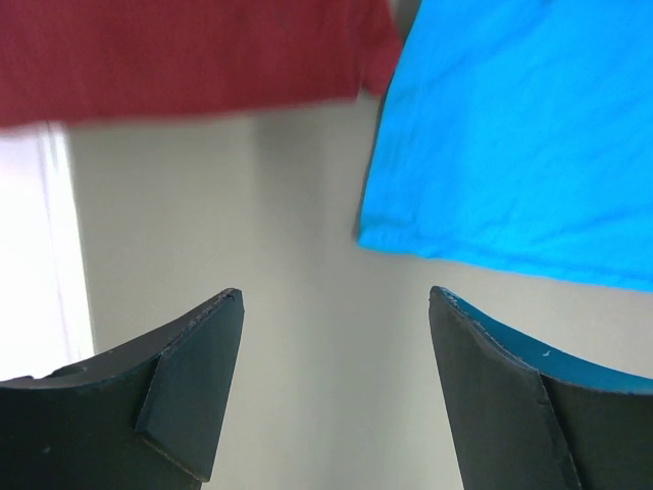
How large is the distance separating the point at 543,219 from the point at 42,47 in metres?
0.310

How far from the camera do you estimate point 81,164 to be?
29.0cm

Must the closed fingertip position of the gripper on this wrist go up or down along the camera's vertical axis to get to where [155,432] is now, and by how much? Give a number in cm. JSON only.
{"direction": "down", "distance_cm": 1.8}

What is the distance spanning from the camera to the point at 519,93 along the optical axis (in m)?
0.233

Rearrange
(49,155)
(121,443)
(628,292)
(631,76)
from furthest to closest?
1. (49,155)
2. (628,292)
3. (631,76)
4. (121,443)

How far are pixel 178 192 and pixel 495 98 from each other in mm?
218

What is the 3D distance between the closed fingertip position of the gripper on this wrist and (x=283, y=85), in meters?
0.126

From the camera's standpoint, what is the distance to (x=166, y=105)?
0.223 meters

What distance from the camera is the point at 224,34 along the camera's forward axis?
20.3 centimetres

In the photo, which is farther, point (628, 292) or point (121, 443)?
point (628, 292)

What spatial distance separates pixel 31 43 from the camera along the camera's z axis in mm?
219

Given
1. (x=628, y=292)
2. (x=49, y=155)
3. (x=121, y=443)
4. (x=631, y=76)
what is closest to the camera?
(x=121, y=443)

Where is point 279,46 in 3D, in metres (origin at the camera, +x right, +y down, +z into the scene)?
(-0.027, -0.102, 0.202)

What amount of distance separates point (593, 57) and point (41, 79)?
314mm

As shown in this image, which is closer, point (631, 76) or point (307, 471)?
point (631, 76)

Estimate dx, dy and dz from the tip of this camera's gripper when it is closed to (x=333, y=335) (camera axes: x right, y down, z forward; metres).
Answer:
(0.000, 0.046, 0.140)

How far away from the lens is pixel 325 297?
283mm

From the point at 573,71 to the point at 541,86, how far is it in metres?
0.018

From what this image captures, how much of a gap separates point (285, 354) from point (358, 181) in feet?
0.458

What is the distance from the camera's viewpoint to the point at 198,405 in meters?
0.102

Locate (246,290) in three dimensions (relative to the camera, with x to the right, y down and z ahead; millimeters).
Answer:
(-62, 33, 291)

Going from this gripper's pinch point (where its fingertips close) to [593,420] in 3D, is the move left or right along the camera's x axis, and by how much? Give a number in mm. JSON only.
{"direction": "right", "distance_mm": 34}

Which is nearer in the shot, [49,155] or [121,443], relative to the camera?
[121,443]

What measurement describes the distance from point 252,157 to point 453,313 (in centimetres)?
19.3

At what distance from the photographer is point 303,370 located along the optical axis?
29.9cm

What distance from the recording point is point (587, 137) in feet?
0.767

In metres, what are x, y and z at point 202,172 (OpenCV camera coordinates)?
(-0.090, -0.051, 0.276)
